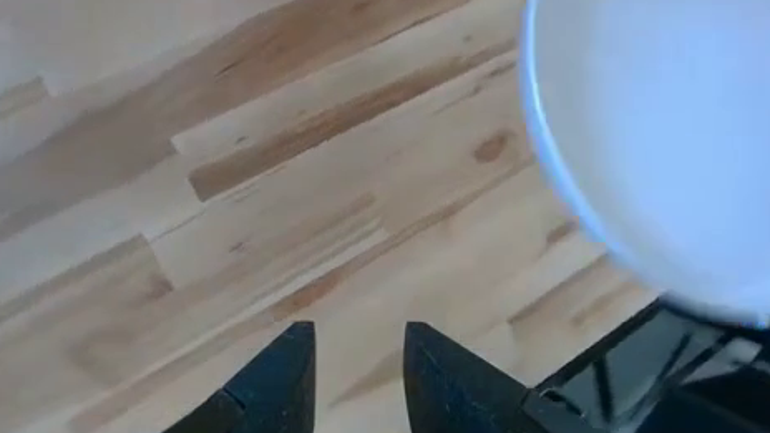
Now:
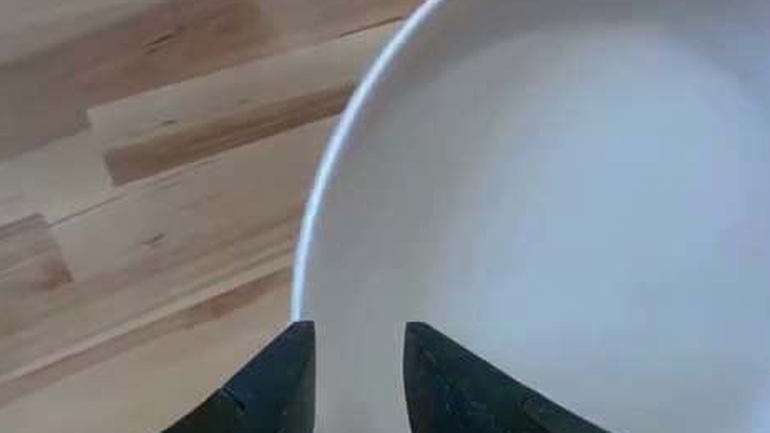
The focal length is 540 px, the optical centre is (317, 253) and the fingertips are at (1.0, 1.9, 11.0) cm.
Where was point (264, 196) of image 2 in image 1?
[330, 193]
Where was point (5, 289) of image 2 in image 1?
[119, 304]
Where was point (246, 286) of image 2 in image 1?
[322, 278]
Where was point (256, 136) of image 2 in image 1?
[317, 141]
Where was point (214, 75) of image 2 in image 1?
[274, 93]
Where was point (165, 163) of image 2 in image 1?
[241, 175]
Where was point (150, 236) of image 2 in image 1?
[235, 242]
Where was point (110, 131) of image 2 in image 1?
[191, 154]
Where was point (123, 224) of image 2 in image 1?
[211, 234]
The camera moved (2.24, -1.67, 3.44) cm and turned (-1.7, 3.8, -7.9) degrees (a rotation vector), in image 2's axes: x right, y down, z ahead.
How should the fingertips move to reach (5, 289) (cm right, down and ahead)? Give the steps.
Match in image 1: (119, 304)
Lens distortion: small
Without the rotation = (119, 304) rotated by (1.7, -3.8, 7.9) degrees = (74, 258)
Disparity in x = 74 - 5 = 69 px
Pixels from centre = 74 - 317 = -243 px
Depth = (focal length · move right - pixels from centre · move ahead) / disparity = (540 · 2.24 - (-243) · 3.44) / 69 = (1209.6 - (-835.92)) / 69 = 2045.52 / 69 = 29.6 cm
Right of the camera = (x - centre x) · depth / focal length = (5 - 317) · 29.6 / 540 = -17.1 cm
Down from the camera = (y - centre y) · depth / focal length = (289 - 253) · 29.6 / 540 = 2.0 cm
From the fingertips = (right, down, depth) - fingertips = (-17.1, 2.0, 29.6) - (1.0, 1.9, 11.0) = (-18.1, 0.1, 18.6) cm
Between the fingers? no
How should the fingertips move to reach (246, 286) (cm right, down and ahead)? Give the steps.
Match in image 1: (322, 278)
Lens distortion: small
Without the rotation = (322, 278) rotated by (1.7, -3.8, 7.9) degrees = (284, 260)
Disparity in x = 284 - 246 = 38 px
Pixels from centre = 284 - 317 = -33 px
Depth = (focal length · move right - pixels from centre · move ahead) / disparity = (540 · 2.24 - (-33) · 3.44) / 38 = (1209.6 - (-113.52)) / 38 = 1323.12 / 38 = 34.8 cm
Right of the camera = (x - centre x) · depth / focal length = (246 - 317) · 34.8 / 540 = -4.6 cm
Down from the camera = (y - centre y) · depth / focal length = (286 - 253) · 34.8 / 540 = 2.1 cm
From the fingertips = (right, down, depth) - fingertips = (-4.6, 2.1, 34.8) - (1.0, 1.9, 11.0) = (-5.6, 0.2, 23.8) cm
Between the fingers? no
